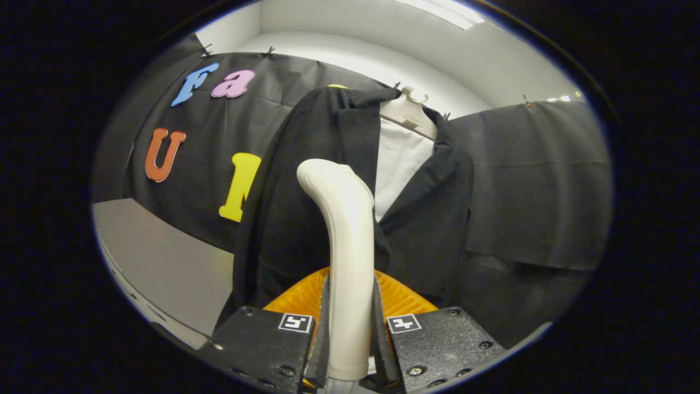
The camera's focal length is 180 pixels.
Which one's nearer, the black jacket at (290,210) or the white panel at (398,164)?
The black jacket, by the look of it.
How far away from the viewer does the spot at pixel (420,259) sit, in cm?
Roughly 25.7 cm.
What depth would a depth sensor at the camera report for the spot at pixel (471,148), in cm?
About 62.0 cm from the camera.
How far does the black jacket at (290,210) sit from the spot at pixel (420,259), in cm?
Estimated: 21.5 cm.
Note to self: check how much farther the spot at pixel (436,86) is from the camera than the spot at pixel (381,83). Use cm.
18.8 cm.
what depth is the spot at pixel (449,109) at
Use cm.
About 99.6 cm from the camera.
